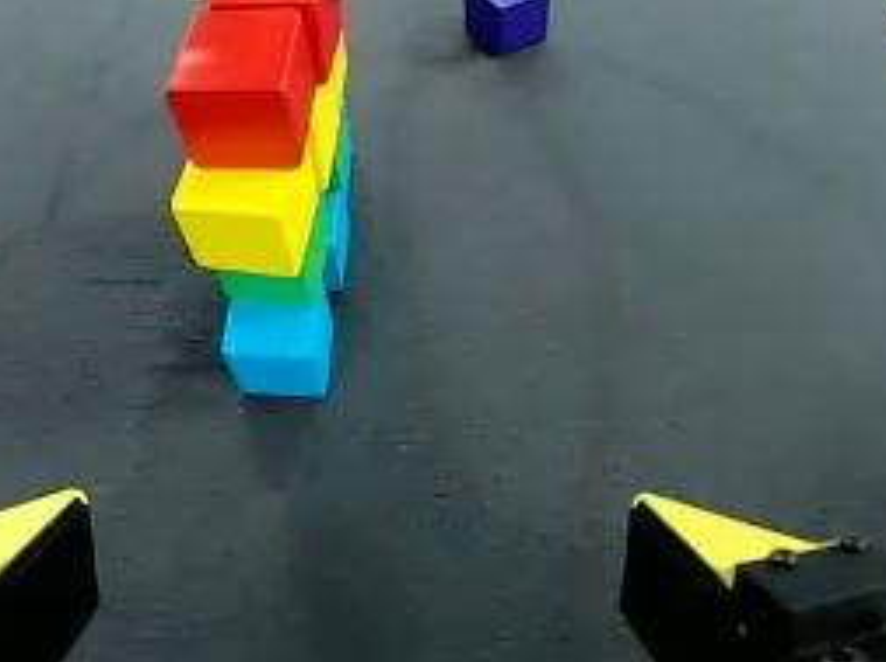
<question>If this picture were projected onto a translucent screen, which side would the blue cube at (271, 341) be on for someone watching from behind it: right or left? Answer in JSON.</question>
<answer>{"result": "right"}</answer>
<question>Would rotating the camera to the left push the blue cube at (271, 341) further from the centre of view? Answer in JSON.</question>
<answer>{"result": "no"}</answer>
